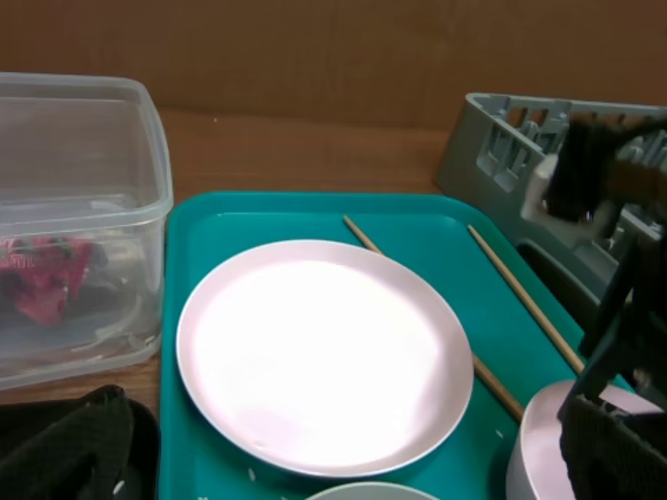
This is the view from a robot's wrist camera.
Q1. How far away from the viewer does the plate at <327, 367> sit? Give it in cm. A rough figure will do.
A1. It's roughly 29 cm from the lens.

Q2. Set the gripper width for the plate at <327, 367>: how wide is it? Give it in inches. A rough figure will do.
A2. 7 in

